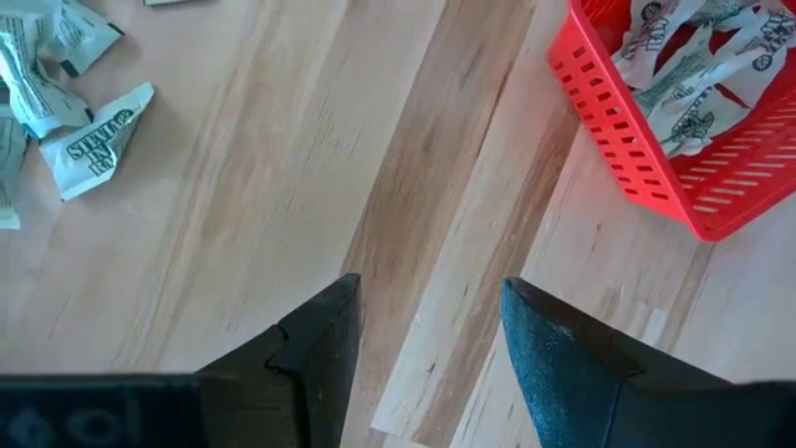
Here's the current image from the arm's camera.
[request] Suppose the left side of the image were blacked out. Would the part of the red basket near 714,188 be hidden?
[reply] No
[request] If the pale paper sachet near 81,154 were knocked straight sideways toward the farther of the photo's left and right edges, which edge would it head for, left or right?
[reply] Right
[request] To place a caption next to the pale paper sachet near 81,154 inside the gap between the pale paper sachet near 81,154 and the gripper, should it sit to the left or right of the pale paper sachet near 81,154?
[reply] Right
